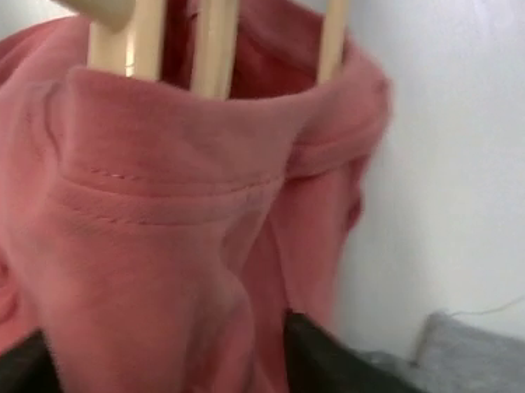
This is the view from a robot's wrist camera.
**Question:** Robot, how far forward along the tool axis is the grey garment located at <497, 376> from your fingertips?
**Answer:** 0.05 metres

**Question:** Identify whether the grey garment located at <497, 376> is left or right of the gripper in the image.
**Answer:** right

